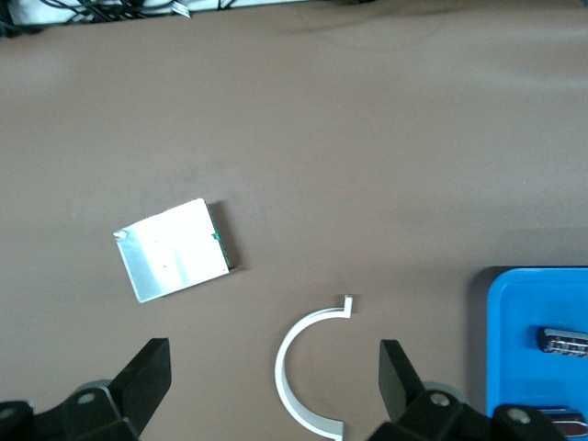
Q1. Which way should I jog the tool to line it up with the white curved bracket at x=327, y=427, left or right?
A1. right

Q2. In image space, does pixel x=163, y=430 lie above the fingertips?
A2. no

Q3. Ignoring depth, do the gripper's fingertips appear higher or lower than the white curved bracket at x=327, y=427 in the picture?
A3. higher

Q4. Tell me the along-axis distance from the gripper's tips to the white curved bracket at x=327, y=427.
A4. 274 mm

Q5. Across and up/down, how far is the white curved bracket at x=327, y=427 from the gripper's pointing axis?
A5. right by 49 mm, then down by 225 mm

